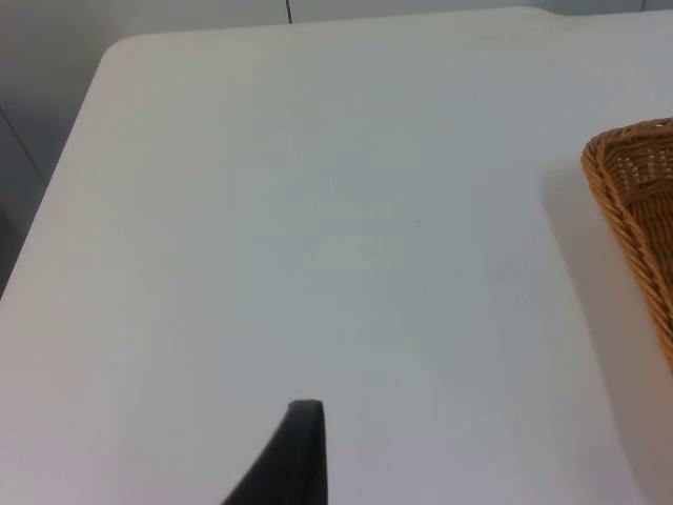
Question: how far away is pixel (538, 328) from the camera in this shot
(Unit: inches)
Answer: 18.3 in

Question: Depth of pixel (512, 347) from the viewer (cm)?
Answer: 45.5 cm

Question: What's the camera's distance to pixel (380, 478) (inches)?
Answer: 15.8 in

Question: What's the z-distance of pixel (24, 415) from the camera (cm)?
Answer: 45.2 cm

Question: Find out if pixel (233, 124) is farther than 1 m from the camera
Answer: no

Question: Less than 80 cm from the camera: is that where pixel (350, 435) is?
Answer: yes

